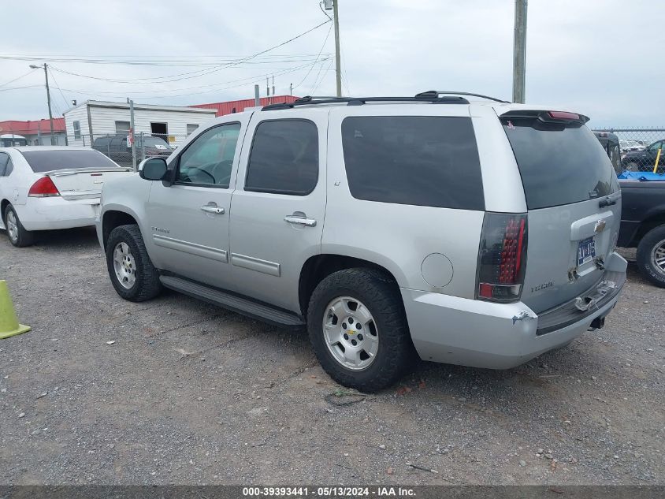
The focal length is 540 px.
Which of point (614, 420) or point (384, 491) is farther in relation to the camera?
point (614, 420)

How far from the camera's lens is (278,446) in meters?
3.07

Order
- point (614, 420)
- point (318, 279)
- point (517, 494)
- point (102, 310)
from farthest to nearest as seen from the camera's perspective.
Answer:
1. point (102, 310)
2. point (318, 279)
3. point (614, 420)
4. point (517, 494)

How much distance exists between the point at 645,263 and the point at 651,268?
3.0 inches

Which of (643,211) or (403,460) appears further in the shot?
(643,211)

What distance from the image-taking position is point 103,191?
5666mm

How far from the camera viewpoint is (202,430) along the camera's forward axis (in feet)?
10.6

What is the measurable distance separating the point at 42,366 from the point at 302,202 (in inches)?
92.7

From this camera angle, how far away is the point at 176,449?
3038 millimetres

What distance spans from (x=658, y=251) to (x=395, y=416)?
4461mm

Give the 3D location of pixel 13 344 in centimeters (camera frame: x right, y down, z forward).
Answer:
(-267, 80, 455)

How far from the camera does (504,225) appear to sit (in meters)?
2.89

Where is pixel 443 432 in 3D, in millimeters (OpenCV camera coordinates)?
(653, 1079, 3207)

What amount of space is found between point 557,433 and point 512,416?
28cm

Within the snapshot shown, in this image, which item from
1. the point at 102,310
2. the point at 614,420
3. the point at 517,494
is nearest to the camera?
the point at 517,494

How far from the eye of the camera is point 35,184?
7835 mm

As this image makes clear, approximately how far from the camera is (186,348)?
14.6ft

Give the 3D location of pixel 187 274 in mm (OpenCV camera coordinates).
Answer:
(-1320, 229, 4935)

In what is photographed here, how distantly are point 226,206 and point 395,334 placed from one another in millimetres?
1784

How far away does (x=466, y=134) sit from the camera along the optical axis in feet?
10.3

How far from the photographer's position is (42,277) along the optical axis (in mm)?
6702

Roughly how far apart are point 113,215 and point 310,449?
3.77 m

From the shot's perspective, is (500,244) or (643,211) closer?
(500,244)
